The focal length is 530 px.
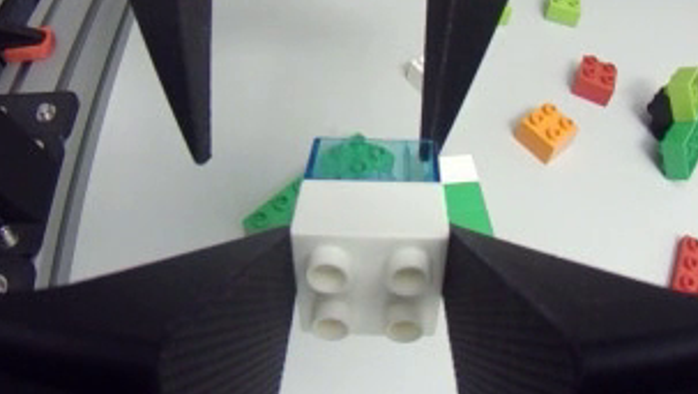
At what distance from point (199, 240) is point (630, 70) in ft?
1.238

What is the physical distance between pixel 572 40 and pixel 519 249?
411 mm

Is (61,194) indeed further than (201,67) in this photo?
Yes

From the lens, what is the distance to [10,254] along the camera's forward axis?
236 mm

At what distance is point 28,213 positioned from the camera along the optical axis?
24.0 centimetres

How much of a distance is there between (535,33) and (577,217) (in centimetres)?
19.2

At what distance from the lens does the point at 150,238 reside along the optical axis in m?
0.301

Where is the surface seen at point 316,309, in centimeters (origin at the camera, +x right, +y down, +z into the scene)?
(-0.7, 2.4, 11.1)

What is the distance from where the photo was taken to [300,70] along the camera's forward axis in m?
0.385

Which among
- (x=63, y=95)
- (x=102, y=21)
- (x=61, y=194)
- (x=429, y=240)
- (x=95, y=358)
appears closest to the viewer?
(x=95, y=358)

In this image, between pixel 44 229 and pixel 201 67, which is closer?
pixel 201 67

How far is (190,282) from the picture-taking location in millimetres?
65

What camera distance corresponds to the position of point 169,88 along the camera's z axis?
0.135m

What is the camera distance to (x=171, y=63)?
0.131 metres

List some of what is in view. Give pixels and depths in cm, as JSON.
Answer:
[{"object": "blue brick", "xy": [376, 162], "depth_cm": 12.3}, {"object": "white brick", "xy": [376, 284], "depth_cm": 10.7}]

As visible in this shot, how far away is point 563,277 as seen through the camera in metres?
0.065

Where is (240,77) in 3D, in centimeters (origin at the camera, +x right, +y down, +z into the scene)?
(-8.1, -8.7, 37.8)

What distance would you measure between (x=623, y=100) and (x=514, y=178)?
0.463 feet
